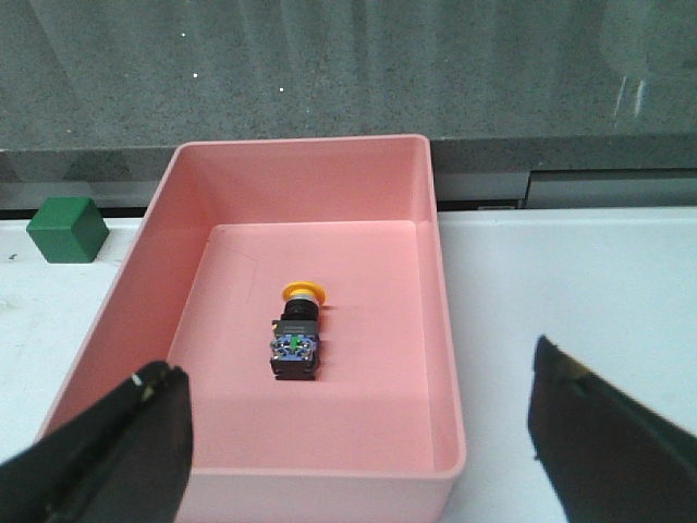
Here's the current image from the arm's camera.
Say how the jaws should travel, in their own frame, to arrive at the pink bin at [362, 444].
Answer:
0.8 centimetres to the right / 19.7 centimetres down / 21.6 centimetres forward
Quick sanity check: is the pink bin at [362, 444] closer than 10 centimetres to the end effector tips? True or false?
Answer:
false
